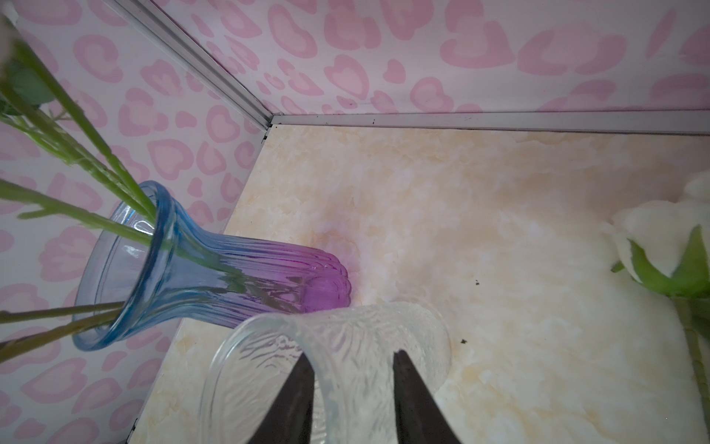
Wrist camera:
Someone wants to drag the vase at (205, 276) to the leaf at (644, 269). Do they drag it right or left in the picture? Format: JSON -> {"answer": "right"}
Suppose the gripper extends 3.8cm forward. Do the fingertips end up beyond the point level with the leaf at (644, 269)? Format: JSON -> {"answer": false}
